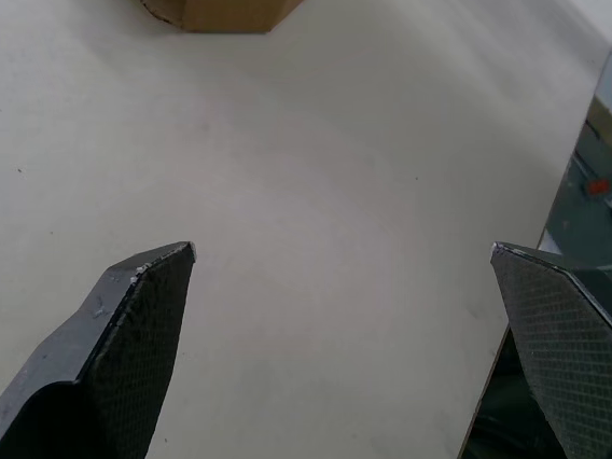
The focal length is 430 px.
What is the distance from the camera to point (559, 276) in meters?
0.077

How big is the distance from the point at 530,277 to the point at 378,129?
117 millimetres

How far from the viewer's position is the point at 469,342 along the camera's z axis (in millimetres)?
159

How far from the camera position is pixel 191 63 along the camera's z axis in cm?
15.6

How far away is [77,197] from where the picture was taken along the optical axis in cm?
12.0

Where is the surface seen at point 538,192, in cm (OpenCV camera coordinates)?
(12.0, -1.9, 21.9)

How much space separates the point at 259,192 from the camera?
0.149 metres

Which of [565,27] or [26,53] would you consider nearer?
[26,53]

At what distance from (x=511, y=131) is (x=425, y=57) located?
62mm

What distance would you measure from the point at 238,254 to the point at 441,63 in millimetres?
167

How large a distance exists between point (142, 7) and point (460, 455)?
19.6 cm

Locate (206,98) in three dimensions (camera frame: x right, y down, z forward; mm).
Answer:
(-36, -47, 153)

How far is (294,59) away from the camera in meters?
0.181

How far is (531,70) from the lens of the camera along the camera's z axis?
272 mm

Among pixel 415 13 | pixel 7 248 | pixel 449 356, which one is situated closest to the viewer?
pixel 7 248

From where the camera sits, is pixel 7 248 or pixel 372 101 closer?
pixel 7 248

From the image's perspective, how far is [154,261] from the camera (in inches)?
3.21

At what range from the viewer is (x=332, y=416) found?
125 mm

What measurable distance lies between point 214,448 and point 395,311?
0.076 m

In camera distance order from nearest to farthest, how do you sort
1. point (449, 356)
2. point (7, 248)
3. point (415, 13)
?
point (7, 248), point (449, 356), point (415, 13)

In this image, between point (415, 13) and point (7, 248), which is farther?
point (415, 13)

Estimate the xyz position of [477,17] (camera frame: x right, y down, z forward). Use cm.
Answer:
(11.0, -13.6, 26.9)

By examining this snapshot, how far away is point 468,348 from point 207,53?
0.148m
